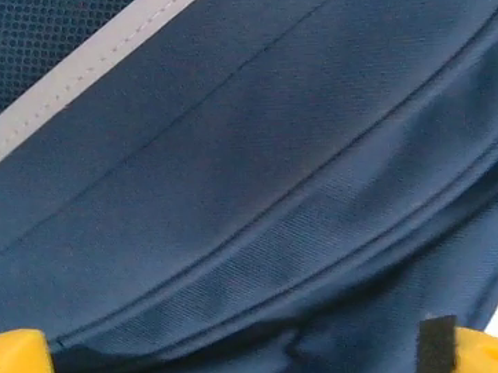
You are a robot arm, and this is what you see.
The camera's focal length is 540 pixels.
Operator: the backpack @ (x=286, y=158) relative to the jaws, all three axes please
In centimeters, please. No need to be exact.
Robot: 1cm to the right, 1cm up and 6cm forward in the hand's frame.
